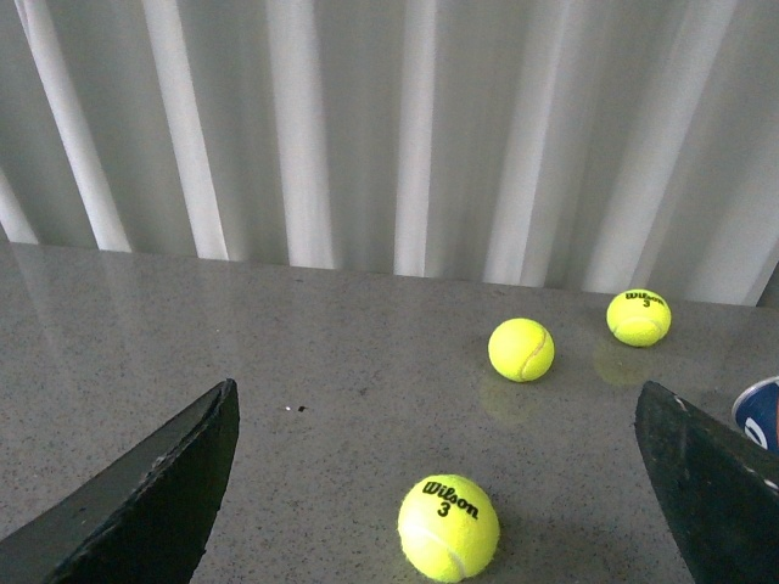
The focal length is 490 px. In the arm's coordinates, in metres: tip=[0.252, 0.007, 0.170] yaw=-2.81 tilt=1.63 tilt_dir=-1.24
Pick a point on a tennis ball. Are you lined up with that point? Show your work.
Tennis ball: pixel (447, 527)
Spot straight below the gripper: below the picture
Offset right in the picture: about 0.034 m
Offset up in the picture: about 0.129 m
Picture right, in the arm's axes = (cos(yaw), sin(yaw)) = (cos(-2.81), sin(-2.81)) = (-0.946, -0.326)
Picture up, in the arm's axes = (-sin(yaw), cos(yaw)) = (0.326, -0.946)
Move = offset right * picture right + offset up * picture up = 0.034 * (-0.946, -0.326) + 0.129 * (0.326, -0.946) = (0.010, -0.133) m
New position = tip + move = (0.252, 0.007) + (0.010, -0.133) = (0.262, -0.126) m
Distance to move = sqrt(0.010^2 + (-0.133)^2) = 0.133 m
Lined up (within 0.02 m)? 0.133 >= 0.02, so no
